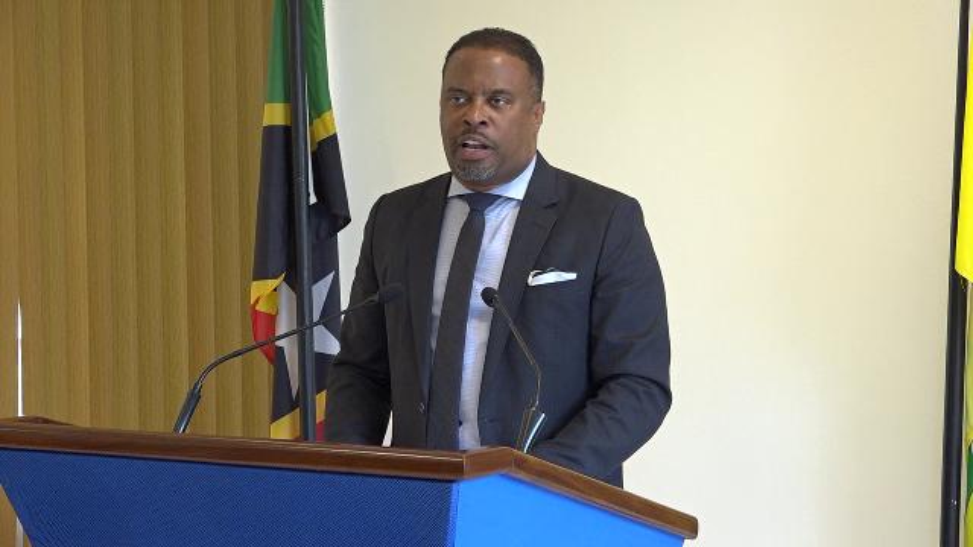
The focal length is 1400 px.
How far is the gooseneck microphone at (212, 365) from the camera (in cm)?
230.9
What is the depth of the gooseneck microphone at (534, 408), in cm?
212.7
